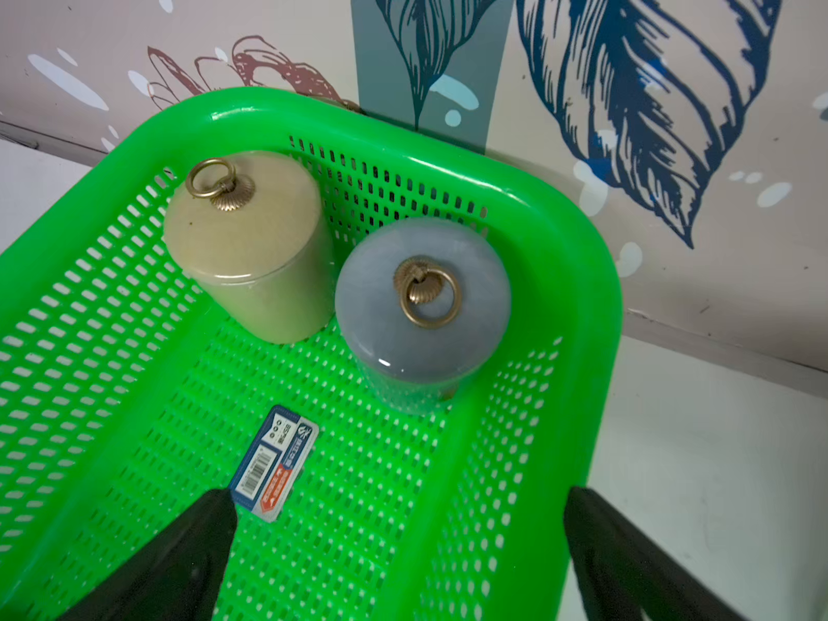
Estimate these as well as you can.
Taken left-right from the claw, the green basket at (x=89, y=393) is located 7in left.
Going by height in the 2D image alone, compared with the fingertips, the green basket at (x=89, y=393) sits higher.
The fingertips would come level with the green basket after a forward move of 4in.
